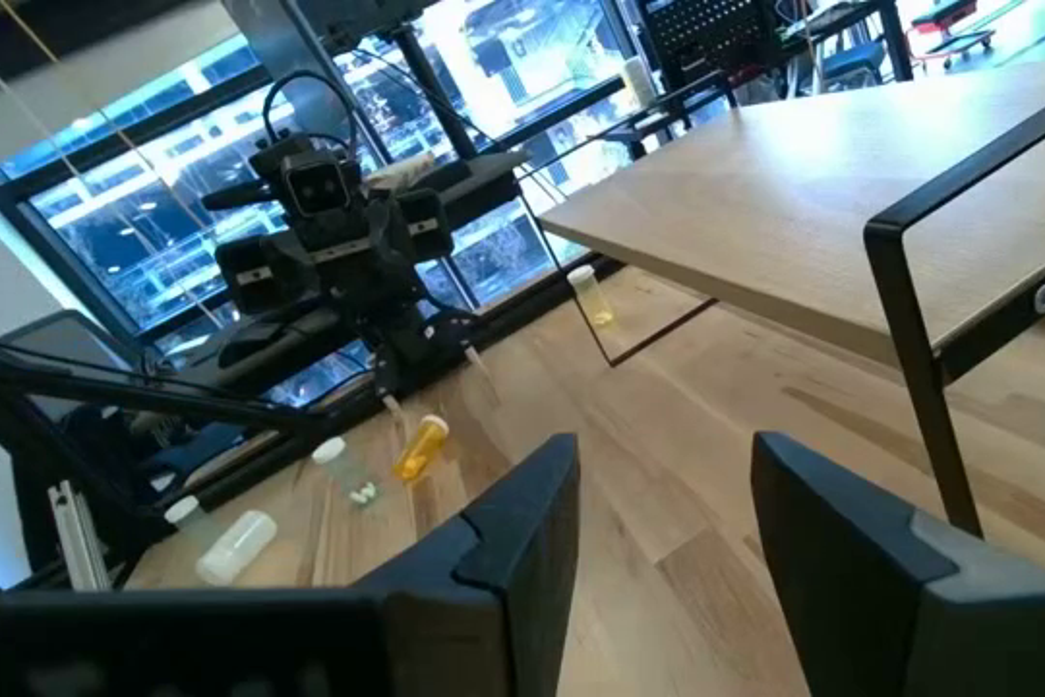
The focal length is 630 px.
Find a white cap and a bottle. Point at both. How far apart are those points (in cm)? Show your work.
White cap: pixel (329, 448), depth ≈ 52.0 cm
Bottle: pixel (430, 438), depth ≈ 56.5 cm
Difference across the image ≈ 7.1 cm
Depth difference = 56.5 − 52.0 = 4.5 cm
Distance = √(difference across the image² + depth difference²) = √(7.1² + 4.5²) = 8.4 cm
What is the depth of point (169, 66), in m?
2.947
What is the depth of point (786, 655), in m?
0.260
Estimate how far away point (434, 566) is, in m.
0.061
